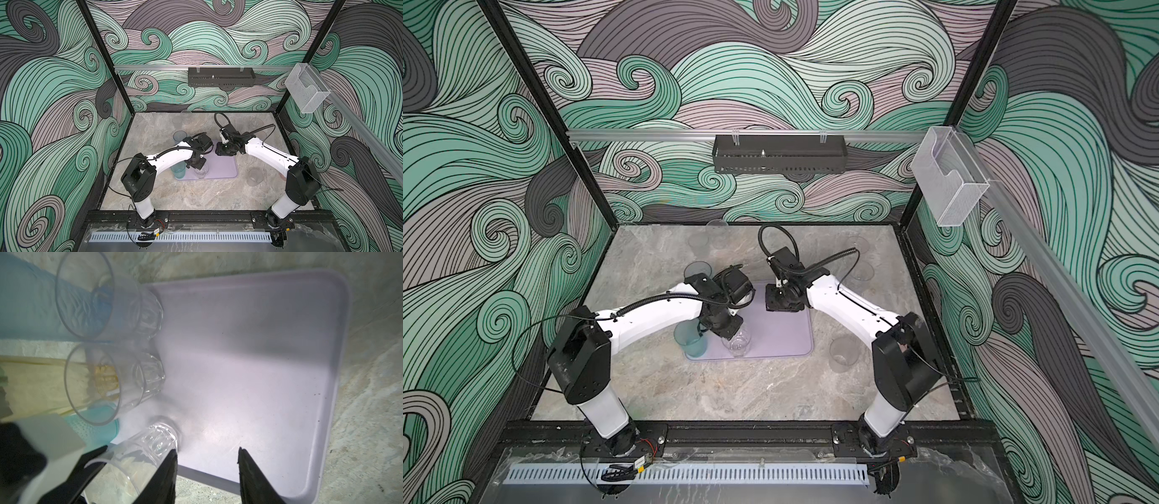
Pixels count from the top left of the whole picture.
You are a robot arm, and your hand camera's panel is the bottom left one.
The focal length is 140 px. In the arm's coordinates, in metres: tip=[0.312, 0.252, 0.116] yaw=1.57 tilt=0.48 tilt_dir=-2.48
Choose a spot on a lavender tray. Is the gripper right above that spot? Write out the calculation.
Lavender tray: at (261, 360)
Spot straight below the gripper: (229, 406)
Gap right in the picture ≈ 0.041 m
Gap up in the picture ≈ 0.059 m
Picture right, in the arm's axes = (cos(yaw), sin(yaw)) = (cos(1.57), sin(1.57)) = (0.001, 1.000)
Picture up, in the arm's axes = (-sin(yaw), cos(yaw)) = (-1.000, 0.001)
Move = gap right * picture right + gap up * picture up = 0.041 * (0.001, 1.000) + 0.059 * (-1.000, 0.001) = (-0.059, 0.041) m
Goal = tip + move = (0.312, 0.252) + (-0.059, 0.041) = (0.253, 0.293) m
Length of the move = sqrt((-0.059)^2 + 0.041^2) = 0.072 m
Lined up (within 0.02 m)? 0.072 >= 0.02, so no
